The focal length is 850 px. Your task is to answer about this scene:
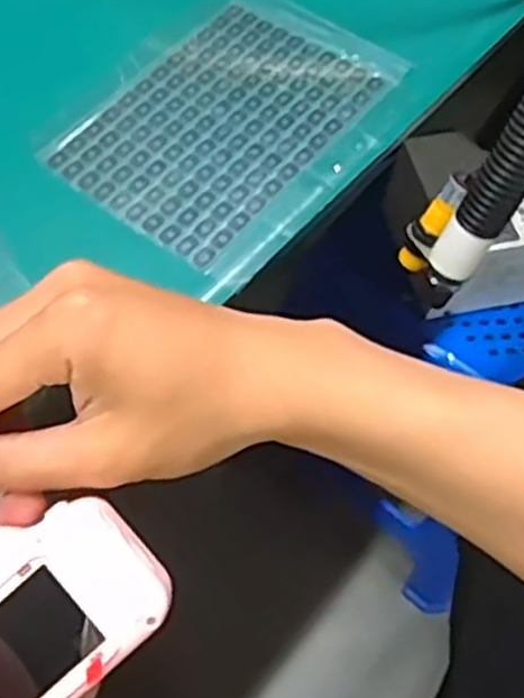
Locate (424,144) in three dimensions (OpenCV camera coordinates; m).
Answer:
(0.141, -0.178, 0.739)

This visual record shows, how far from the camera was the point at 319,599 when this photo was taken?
1.087 m

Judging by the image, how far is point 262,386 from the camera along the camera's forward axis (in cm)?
30.3

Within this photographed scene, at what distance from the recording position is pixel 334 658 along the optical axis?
107.4cm

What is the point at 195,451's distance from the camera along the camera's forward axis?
0.303m

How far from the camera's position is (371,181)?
0.778 metres

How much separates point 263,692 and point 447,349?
530 mm

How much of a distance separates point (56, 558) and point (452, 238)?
0.305 m

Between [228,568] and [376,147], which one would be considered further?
[228,568]

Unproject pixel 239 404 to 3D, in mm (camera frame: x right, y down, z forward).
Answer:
(-8, 19, 302)

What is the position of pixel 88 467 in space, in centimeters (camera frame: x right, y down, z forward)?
(-5.9, 4.0, 29.1)

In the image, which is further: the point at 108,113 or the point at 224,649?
the point at 224,649

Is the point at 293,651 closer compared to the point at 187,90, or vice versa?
the point at 187,90

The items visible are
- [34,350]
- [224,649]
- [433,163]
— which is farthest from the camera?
[224,649]

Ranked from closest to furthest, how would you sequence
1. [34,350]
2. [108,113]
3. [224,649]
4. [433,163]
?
[34,350], [108,113], [433,163], [224,649]

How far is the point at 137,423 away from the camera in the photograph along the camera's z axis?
0.957 feet

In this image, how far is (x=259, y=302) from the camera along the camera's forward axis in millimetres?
843

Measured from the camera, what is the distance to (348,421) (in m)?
0.310

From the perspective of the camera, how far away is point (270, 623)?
107.7cm

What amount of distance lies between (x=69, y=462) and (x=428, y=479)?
131 millimetres

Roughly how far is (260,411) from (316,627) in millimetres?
843

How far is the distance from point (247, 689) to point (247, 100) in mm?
811

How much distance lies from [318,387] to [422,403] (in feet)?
0.133
